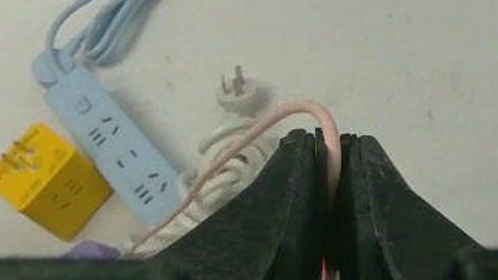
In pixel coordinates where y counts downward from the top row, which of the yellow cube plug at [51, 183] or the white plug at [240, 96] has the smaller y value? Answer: the white plug
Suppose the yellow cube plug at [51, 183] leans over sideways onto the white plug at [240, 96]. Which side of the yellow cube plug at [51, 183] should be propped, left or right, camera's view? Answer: right
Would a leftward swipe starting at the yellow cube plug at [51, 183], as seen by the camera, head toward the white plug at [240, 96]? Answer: no
